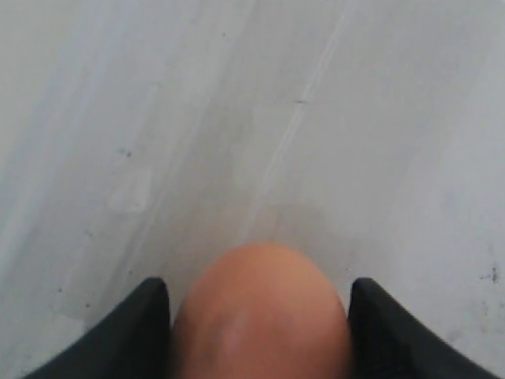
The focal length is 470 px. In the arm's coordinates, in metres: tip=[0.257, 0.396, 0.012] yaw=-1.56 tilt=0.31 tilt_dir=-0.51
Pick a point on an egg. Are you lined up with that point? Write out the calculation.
Egg: at (261, 361)
Going straight down, the gripper lands at: (258, 312)
Error right in the image ≈ -0.005 m
Error up in the image ≈ 0.001 m
Image right, in the arm's axes = (cos(yaw), sin(yaw)) = (cos(-1.56), sin(-1.56)) = (0.011, -1.000)
Image up, in the arm's axes = (-sin(yaw), cos(yaw)) = (1.000, 0.011)
Move = error right · image right + error up · image up = -0.005 · (0.011, -1.000) + 0.001 · (1.000, 0.011) = (0.001, 0.005) m
Target = tip + move = (0.257, 0.396) + (0.001, 0.005) = (0.258, 0.401) m
Length of the move = √(0.001² + 0.005²) = 0.005 m
Lined up (within 0.02 m)? 0.005 < 0.02, so yes
